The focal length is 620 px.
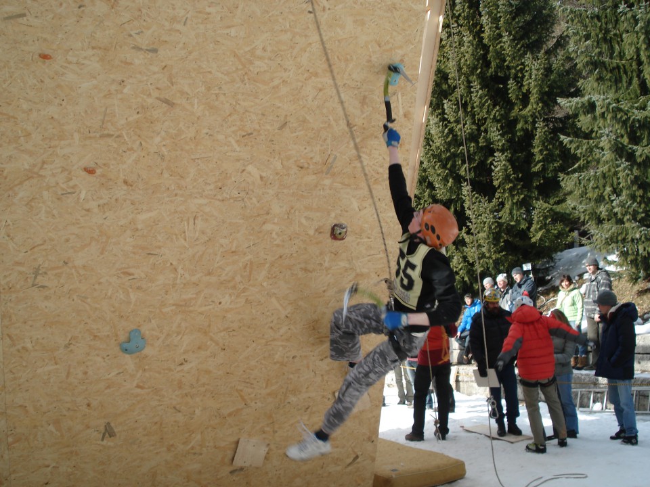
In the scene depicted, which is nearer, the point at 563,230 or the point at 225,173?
the point at 225,173

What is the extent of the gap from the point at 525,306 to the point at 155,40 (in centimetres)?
526

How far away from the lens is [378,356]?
4734 mm

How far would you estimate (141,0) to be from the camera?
4.43m

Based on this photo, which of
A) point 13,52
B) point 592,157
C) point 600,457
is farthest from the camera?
point 592,157

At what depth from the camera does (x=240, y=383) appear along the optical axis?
496 centimetres

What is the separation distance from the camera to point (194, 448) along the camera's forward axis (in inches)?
192

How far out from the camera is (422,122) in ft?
21.7

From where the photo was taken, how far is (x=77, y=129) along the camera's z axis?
14.4 ft

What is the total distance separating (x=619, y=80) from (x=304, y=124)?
12.3 meters

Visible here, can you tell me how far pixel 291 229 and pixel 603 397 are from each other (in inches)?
263

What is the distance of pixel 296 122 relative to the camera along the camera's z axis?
4891 mm

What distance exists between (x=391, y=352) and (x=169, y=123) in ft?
7.87

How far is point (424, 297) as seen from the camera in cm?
462

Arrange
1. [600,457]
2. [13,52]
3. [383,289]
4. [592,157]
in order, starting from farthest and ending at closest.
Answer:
[592,157], [600,457], [383,289], [13,52]

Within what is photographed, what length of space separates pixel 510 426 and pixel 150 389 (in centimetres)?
519

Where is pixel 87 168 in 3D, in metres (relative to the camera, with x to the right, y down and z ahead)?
(-1.71, -0.54, 4.42)

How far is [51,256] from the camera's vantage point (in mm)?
4359

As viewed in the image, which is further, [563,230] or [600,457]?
[563,230]

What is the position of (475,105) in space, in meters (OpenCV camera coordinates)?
(4.04, -3.71, 16.50)

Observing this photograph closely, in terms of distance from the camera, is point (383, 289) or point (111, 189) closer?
point (111, 189)

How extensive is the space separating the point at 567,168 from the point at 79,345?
15189 mm

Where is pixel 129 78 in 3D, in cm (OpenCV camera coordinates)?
(-142, -120, 446)
